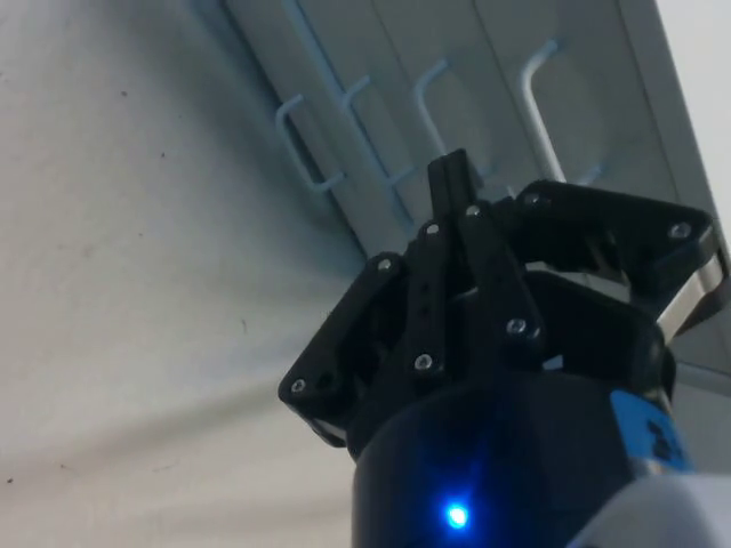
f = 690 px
- which is deeper the spot at (219, 360) or the spot at (58, 86)
Format: JSON
- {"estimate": "spot at (219, 360)"}
- For this image, is the spot at (179, 429) less than 100 centimeters away from the camera? Format: JSON
- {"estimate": true}
- Depth reading at the spot at (340, 454) (cm)? Format: JSON
- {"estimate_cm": 62.0}
- Tell me the distance from the viewpoint to the spot at (497, 187). Give it in cm. Format: JSON
- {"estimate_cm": 40.2}
